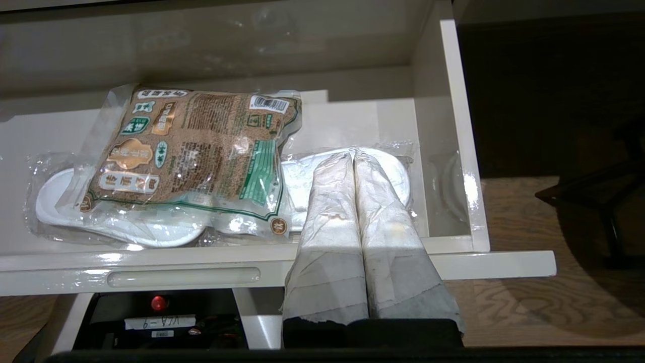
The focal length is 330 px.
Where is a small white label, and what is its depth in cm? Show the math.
Position in the image: (173, 320)
Edges: (125, 324), (195, 320)
Span in pixels = √((195 - 125)² + (324 - 320)²) = 70 px
Real span ≈ 13.4 cm
Depth = focal length × real span / span in pixels = 330 × 13.4 / 70 = 63.2 cm
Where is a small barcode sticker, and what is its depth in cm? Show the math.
Position in the image: (260, 104)
Edges: (250, 101), (288, 107)
Span in pixels = √((288 - 250)² + (107 - 101)²) = 38 px
Real span ≈ 5.4 cm
Depth = focal length × real span / span in pixels = 330 × 5.4 / 38 = 46.9 cm
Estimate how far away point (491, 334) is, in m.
0.81
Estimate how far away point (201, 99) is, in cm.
46.8
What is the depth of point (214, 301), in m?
0.59
